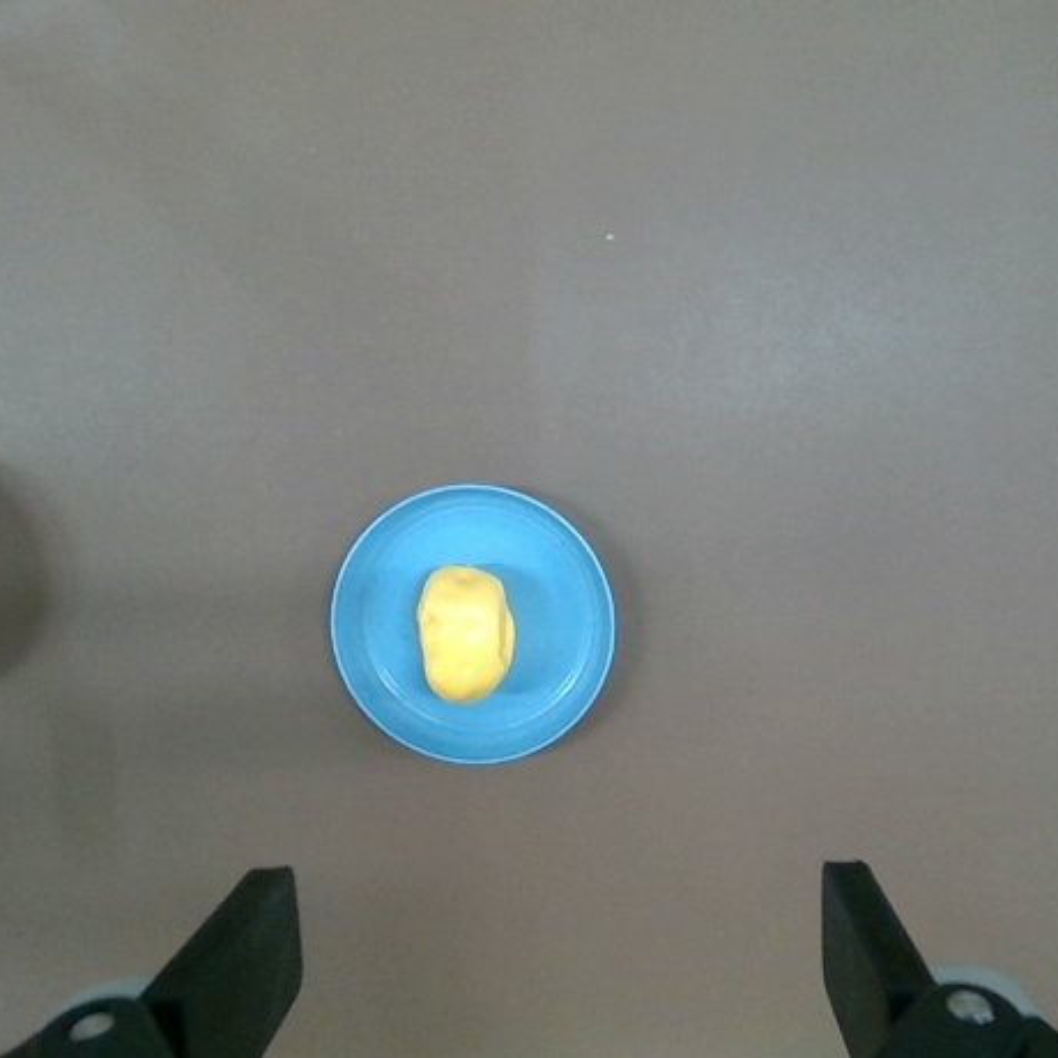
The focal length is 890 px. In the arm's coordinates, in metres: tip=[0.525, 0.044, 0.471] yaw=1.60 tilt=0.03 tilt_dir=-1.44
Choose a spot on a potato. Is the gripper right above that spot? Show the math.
Potato: pixel (463, 633)
Where the gripper would land: (616, 560)
Offset right in the picture ≈ -0.099 m
Offset up in the picture ≈ -0.040 m
Picture right, in the arm's axes = (cos(yaw), sin(yaw)) = (cos(1.60), sin(1.60)) = (-0.029, 1.000)
Picture up, in the arm's axes = (-sin(yaw), cos(yaw)) = (-1.000, -0.029)
Move = offset right × picture right + offset up × picture up = -0.099 × (-0.029, 1.000) + (-0.040) × (-1.000, -0.029) = (0.043, -0.098) m
Goal = tip + move = (0.525, 0.044) + (0.043, -0.098) = (0.568, -0.054) m
Distance to move = √(0.043² + (-0.098)²) = 0.107 m
Lined up (within 0.02 m)? 0.107 ≥ 0.02, so no
